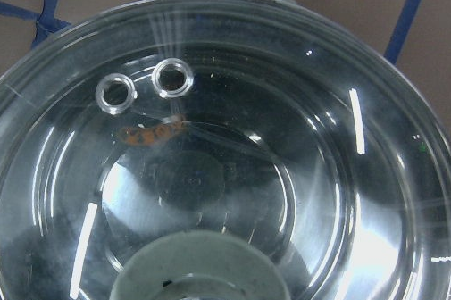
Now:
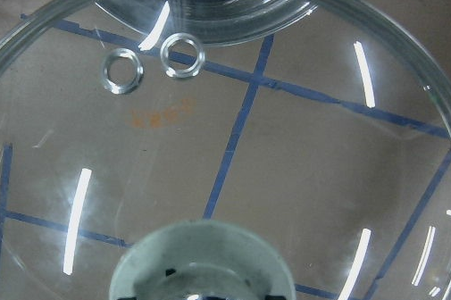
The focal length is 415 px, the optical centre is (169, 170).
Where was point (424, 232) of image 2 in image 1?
out of view
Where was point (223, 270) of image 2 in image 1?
moved
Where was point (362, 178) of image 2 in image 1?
out of view
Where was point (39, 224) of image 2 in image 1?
out of view
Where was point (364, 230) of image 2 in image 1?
out of view
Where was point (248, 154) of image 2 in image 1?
out of view
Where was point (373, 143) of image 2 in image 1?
out of view
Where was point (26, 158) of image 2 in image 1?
out of view
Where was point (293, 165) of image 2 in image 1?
out of view
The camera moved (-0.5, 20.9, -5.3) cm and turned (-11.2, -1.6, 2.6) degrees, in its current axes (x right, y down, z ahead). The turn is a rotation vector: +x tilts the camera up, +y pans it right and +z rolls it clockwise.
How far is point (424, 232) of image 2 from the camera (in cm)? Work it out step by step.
Match in image 1: out of view, so can't triangulate
Estimated depth ≈ 49.8 cm
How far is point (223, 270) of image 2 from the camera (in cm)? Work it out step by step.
Match in image 1: it moved, so can't triangulate
Estimated depth ≈ 15.0 cm
